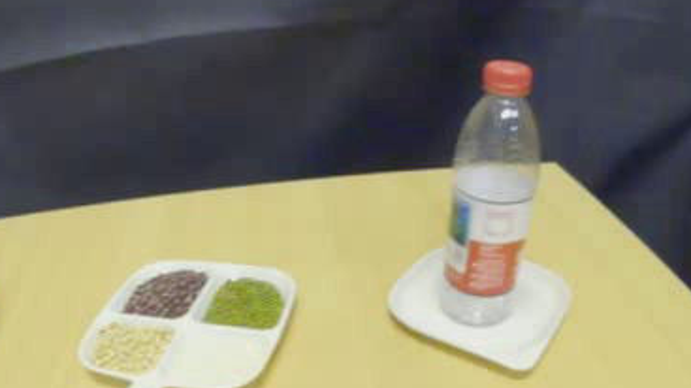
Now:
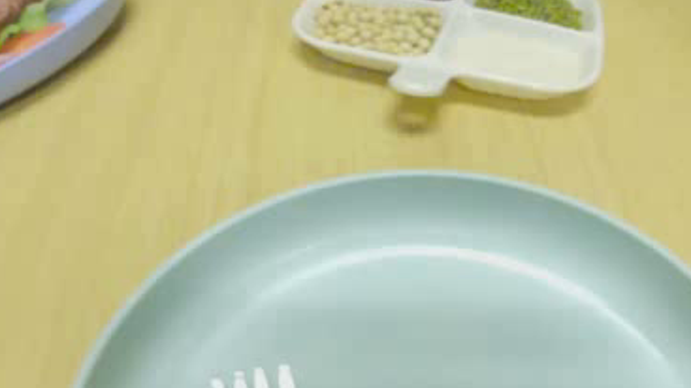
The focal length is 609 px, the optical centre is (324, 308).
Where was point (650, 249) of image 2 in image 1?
out of view
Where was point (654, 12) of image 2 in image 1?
[359, 276]
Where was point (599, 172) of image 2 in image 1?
out of view
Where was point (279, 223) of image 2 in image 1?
out of view
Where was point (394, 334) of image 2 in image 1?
out of view
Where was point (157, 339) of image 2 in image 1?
out of view
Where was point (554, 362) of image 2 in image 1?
out of view
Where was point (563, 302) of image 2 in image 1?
out of view
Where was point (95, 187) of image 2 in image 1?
out of view
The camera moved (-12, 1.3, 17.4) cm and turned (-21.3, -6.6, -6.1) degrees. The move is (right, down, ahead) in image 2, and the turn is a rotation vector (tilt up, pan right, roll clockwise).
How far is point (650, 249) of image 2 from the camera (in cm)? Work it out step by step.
In image 1: out of view, so can't triangulate
Estimated depth: about 16.8 cm
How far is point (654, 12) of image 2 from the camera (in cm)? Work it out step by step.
In image 1: (359, 276)
Lens distortion: too large to triangulate
Estimated depth: about 32.8 cm
